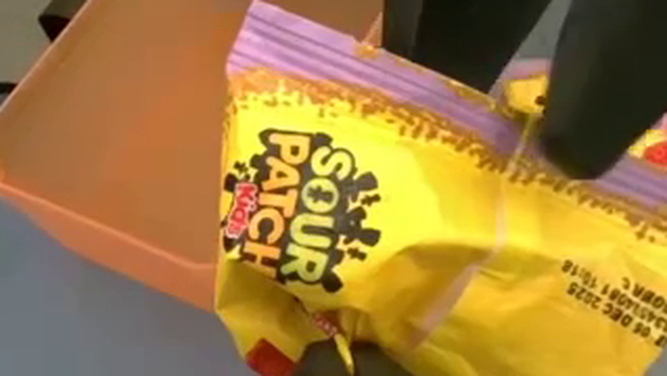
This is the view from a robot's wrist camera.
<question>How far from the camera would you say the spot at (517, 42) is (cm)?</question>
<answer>13.8 cm.</answer>
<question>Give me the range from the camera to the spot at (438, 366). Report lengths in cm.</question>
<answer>9.8 cm.</answer>
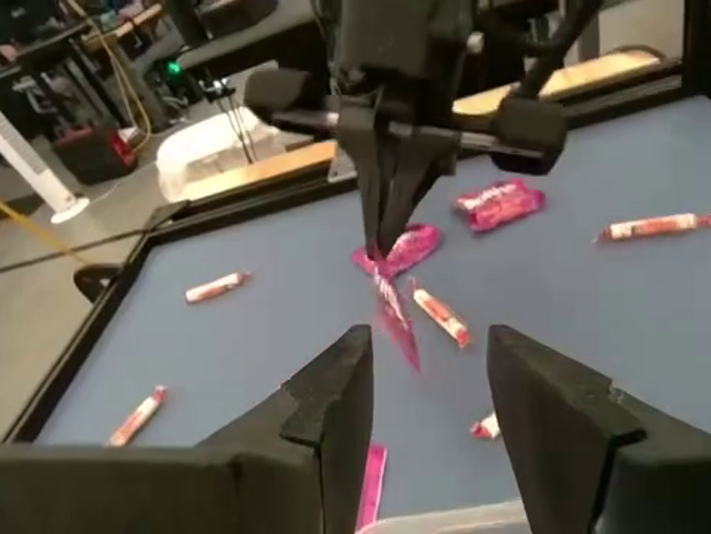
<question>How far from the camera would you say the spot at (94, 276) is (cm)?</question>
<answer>65.5 cm.</answer>
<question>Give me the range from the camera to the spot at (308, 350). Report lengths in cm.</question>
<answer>43.1 cm.</answer>
